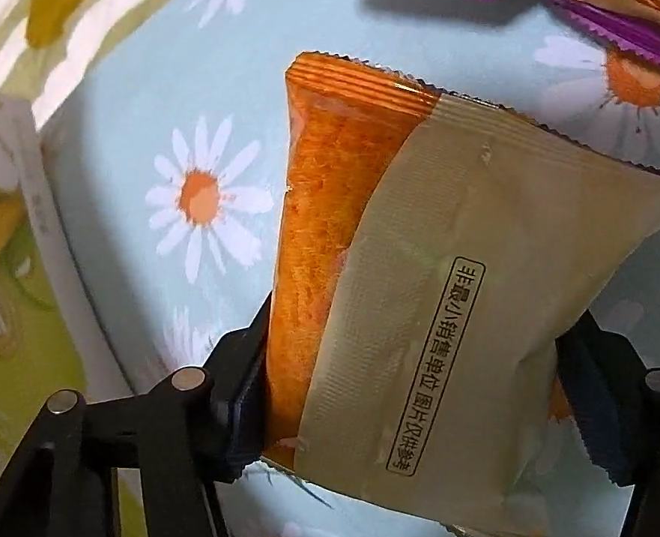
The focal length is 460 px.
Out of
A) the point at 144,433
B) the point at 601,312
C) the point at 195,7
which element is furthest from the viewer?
the point at 195,7

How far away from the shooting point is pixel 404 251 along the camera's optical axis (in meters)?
0.077

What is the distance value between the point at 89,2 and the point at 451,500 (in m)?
0.532

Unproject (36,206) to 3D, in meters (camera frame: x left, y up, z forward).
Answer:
(0.122, 0.018, 0.161)

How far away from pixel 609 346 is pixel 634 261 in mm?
43

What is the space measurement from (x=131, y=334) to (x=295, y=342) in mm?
109

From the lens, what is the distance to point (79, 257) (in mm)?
174

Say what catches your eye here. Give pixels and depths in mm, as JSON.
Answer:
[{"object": "tan packet", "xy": [464, 284], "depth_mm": 77}]

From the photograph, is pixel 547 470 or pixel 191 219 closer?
pixel 547 470

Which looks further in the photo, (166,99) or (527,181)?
(166,99)

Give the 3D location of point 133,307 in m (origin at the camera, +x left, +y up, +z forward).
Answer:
(0.075, -0.017, 0.165)

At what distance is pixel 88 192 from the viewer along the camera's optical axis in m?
0.171

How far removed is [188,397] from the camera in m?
0.081

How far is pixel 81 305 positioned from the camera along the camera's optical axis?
16.3 cm

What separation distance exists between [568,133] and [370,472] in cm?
10.0

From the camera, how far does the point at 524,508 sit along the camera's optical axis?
0.090m

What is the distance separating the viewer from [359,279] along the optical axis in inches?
3.11

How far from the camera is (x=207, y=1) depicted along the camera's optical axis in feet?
0.496
